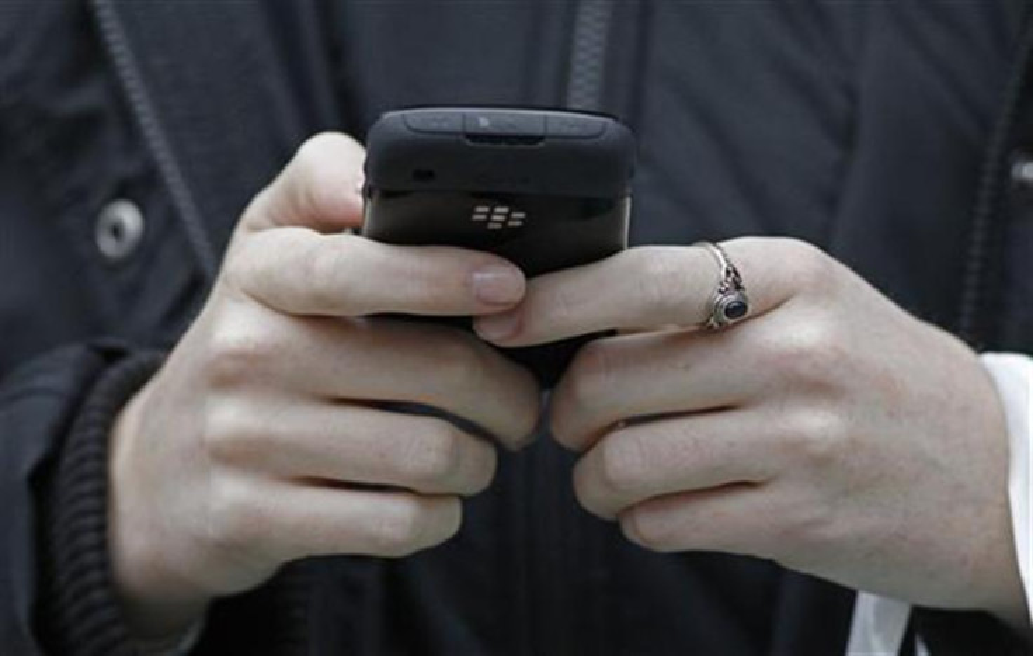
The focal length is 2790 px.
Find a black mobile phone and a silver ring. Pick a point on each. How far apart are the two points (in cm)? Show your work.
Black mobile phone: at (503, 191), depth ≈ 61.8 cm
Silver ring: at (726, 291), depth ≈ 65.4 cm
Difference across the image ≈ 5.7 cm
Depth difference = 65.4 - 61.8 = 3.6 cm
Straight-line distance = √(difference across the image² + depth difference²) = √(5.7² + 3.6²) = 6.7 cm
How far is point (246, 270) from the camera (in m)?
0.672
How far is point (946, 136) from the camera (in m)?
0.757
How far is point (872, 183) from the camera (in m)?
0.752
